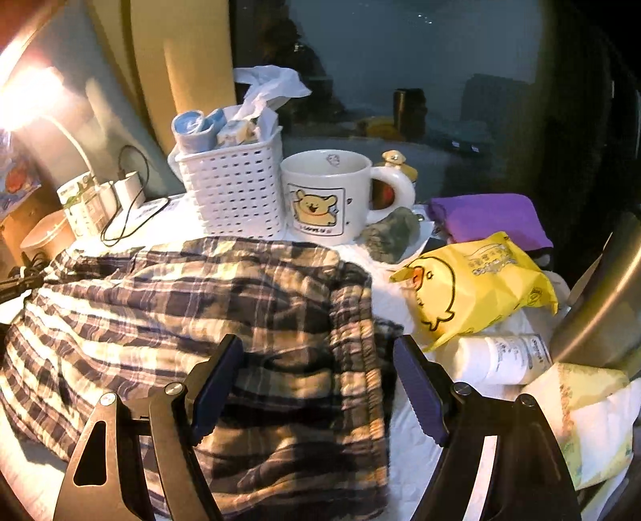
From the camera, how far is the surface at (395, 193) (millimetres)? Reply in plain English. From the viewpoint of this photo, the surface at (395, 193) is 246 mm away.
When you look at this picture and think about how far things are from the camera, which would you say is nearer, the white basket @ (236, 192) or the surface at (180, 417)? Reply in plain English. Measured from the camera, the closer of the white basket @ (236, 192) and the surface at (180, 417) is the surface at (180, 417).
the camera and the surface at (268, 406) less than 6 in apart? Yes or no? Yes
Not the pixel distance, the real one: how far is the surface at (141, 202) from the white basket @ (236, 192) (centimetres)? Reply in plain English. Taking depth into account, the surface at (141, 202) and the white basket @ (236, 192) are 23.2 cm apart.
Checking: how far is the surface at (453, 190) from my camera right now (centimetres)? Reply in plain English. The z-distance from the camera to the surface at (453, 190) is 37.8 cm.
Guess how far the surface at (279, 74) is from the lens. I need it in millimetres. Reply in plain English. The camera sees the surface at (279, 74) at a depth of 224 mm.
